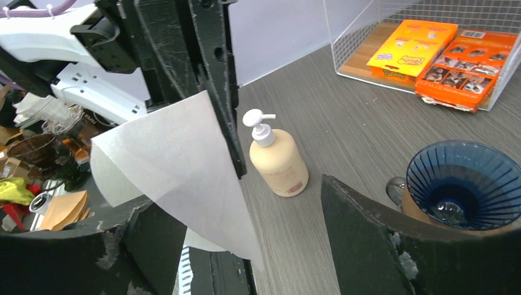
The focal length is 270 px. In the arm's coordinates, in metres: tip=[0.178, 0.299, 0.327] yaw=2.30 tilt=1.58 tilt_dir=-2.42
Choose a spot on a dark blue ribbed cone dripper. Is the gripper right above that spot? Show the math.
Dark blue ribbed cone dripper: pixel (464, 176)
Spot straight below the gripper: (335, 292)
Gap right in the picture ≈ 0.171 m
Gap up in the picture ≈ 0.078 m
Picture right, in the arm's axes = (cos(yaw), sin(yaw)) = (cos(2.30), sin(2.30)) = (-0.666, 0.746)
Picture up, in the arm's axes = (-sin(yaw), cos(yaw)) = (-0.746, -0.666)
Move = gap right × picture right + gap up × picture up = 0.171 × (-0.666, 0.746) + 0.078 × (-0.746, -0.666) = (-0.172, 0.076) m
Goal = tip + move = (0.178, 0.299) + (-0.172, 0.076) = (0.006, 0.375) m
Length of the move = √((-0.172)² + 0.076²) = 0.188 m
Lined up (within 0.02 m)? 0.188 ≥ 0.02, so no
